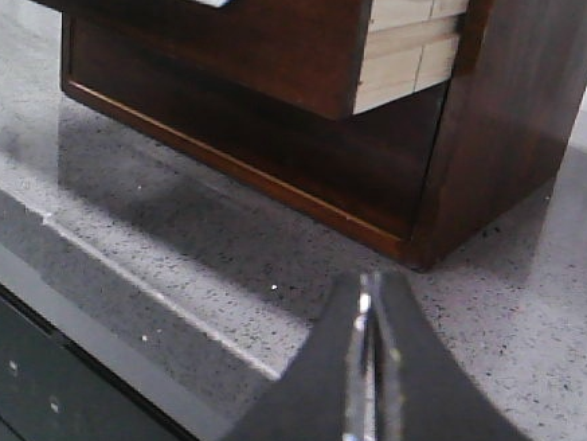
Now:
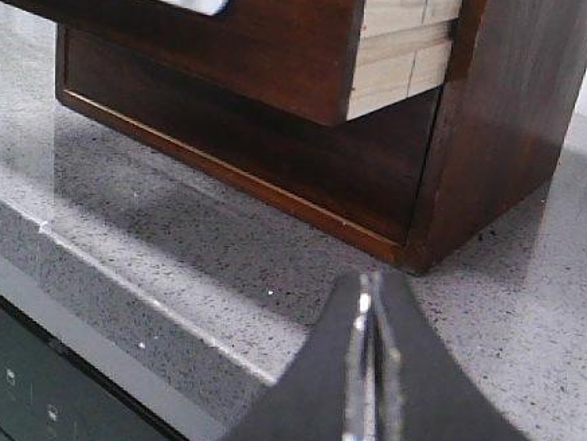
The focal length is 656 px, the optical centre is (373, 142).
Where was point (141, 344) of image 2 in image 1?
[144, 337]
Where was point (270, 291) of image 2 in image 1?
[274, 285]
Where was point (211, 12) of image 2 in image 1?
[218, 4]
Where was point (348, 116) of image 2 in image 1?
[355, 110]
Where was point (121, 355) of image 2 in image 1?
[124, 348]
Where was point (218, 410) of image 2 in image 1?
[220, 404]
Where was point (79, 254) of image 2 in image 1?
[83, 247]
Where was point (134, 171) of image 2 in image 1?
[139, 163]
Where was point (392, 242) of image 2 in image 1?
[397, 238]
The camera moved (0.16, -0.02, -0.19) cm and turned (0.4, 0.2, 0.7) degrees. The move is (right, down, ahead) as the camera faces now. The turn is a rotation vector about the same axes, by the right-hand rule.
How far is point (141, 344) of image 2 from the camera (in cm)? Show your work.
Same point in image 1: (144, 337)
Lens distortion: small
With the camera's turn undone = (144, 337) rotated by (-0.4, -0.2, -0.7) degrees = (143, 345)
Disparity in x = 143 - 141 = 2 px, too small to triangulate
Depth ≈ 32.4 cm
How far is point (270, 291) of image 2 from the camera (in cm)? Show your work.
Same point in image 1: (274, 285)
Lens distortion: small
With the camera's turn undone = (274, 285) rotated by (-0.4, -0.2, -0.7) degrees = (273, 291)
Disparity in x = 273 - 270 = 3 px, too small to triangulate
Depth ≈ 34.3 cm
